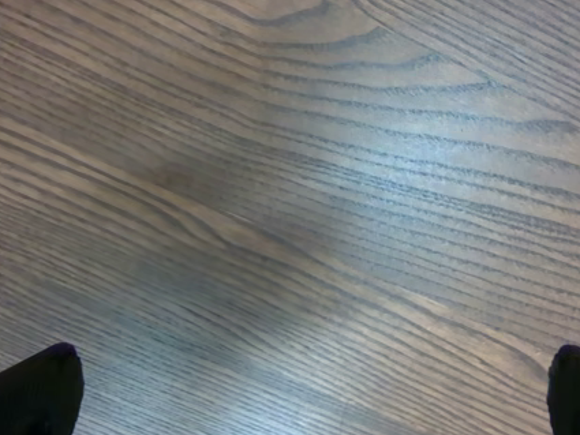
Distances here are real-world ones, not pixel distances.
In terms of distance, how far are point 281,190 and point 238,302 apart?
6.5 centimetres

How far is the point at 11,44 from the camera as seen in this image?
0.742ft

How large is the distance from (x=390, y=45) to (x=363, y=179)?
0.228 ft

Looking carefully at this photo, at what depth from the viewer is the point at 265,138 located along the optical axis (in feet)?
0.76

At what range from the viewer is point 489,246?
236 mm

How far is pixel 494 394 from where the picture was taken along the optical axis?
0.811ft

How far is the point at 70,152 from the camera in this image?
0.23 metres

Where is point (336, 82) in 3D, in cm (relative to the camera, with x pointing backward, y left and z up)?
(-22.6, -2.4, 6.9)

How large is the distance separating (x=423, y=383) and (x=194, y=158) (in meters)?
0.18

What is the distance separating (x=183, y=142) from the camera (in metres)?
0.23

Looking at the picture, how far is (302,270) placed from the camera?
0.24 metres

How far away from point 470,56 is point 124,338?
237mm

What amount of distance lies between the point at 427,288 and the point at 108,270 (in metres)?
0.17

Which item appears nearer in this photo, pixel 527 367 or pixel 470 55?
pixel 470 55

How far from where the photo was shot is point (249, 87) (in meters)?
0.23

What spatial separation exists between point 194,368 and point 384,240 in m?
0.13

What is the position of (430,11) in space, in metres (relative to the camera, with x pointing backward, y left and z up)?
(-0.221, -0.072, 0.105)

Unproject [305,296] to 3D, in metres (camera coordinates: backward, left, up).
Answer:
(-0.241, -0.008, -0.043)

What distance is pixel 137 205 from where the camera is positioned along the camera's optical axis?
9.28 inches

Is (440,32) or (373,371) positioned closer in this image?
(440,32)

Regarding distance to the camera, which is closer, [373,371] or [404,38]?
[404,38]
